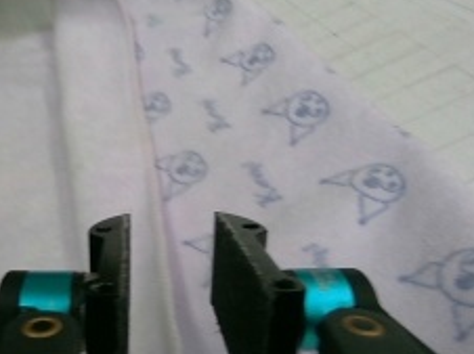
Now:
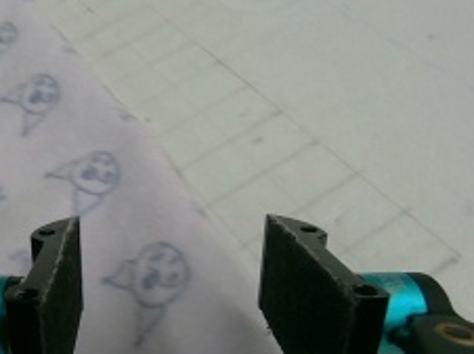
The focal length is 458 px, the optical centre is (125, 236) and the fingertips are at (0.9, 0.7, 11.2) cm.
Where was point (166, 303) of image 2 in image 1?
out of view
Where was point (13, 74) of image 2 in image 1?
[275, 89]
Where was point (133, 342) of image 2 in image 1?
[453, 336]
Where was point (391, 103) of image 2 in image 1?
out of view
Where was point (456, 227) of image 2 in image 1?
out of view
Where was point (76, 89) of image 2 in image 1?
[347, 105]
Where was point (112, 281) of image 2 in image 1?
[412, 280]
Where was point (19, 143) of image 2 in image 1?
[289, 151]
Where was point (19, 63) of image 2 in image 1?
[280, 80]
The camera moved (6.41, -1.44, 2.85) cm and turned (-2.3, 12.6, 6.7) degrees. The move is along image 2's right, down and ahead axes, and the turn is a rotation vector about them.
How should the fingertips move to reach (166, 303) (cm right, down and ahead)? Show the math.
Match in image 1: out of view, so can't triangulate
Depth by eye ≈ 13.7 cm
Right of the camera = (x - centre x) * depth / focal length = (166 - 125) * 13.7 / 458 = 1.2 cm
Down from the camera = (y - centre y) * depth / focal length = (303 - 236) * 13.7 / 458 = 2.0 cm
Offset = (right, down, depth) - fingertips = (1.2, 2.0, 13.7) - (0.9, 0.7, 11.2) = (0.3, 1.3, 2.5) cm
Is that point where the fingertips would close? no
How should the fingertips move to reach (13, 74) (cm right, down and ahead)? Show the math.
Match in image 1: (275, 89)
Lens distortion: small
With the camera's turn undone = (275, 89) rotated by (2.3, -12.6, -6.7) degrees = (152, 65)
Disparity in x = 152 - 13 = 139 px
Pixels from centre = 152 - 125 = 27 px
Depth = (focal length * move right - pixels from centre * move ahead) / disparity = (458 * 6.41 - 27 * 2.85) / 139 = (2935.78 - 76.95) / 139 = 2858.83 / 139 = 20.6 cm
Right of the camera = (x - centre x) * depth / focal length = (13 - 125) * 20.6 / 458 = -5.0 cm
Down from the camera = (y - centre y) * depth / focal length = (74 - 236) * 20.6 / 458 = -7.3 cm
Offset = (right, down, depth) - fingertips = (-5.0, -7.3, 20.6) - (0.9, 0.7, 11.2) = (-5.9, -8.0, 9.4) cm
Is that point where the fingertips would close? no
